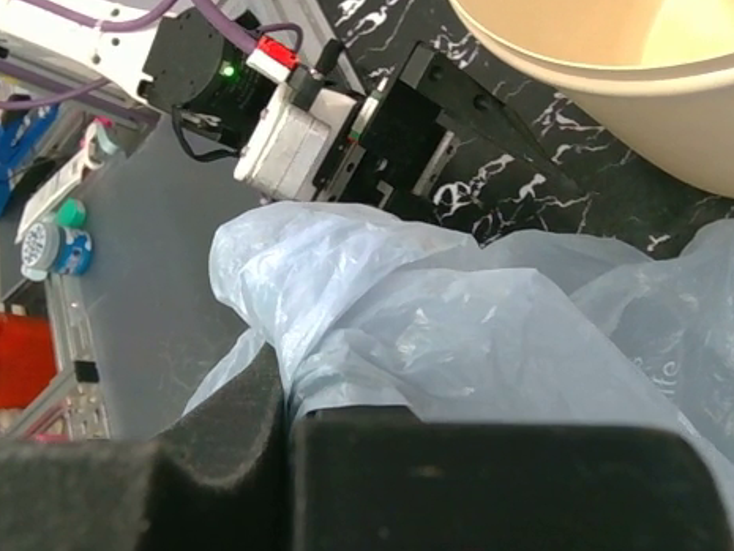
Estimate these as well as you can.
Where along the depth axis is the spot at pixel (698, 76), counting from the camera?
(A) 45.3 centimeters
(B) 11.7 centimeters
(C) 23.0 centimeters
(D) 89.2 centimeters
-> (C)
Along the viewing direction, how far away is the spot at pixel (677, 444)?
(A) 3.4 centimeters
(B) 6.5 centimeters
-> (A)
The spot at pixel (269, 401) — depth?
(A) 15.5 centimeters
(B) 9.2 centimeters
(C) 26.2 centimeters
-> (B)
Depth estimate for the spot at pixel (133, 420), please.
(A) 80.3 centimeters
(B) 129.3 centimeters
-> (A)
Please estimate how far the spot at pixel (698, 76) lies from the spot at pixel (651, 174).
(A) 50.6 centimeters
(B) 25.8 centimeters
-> (B)
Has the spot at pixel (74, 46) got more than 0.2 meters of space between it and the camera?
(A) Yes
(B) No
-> (A)
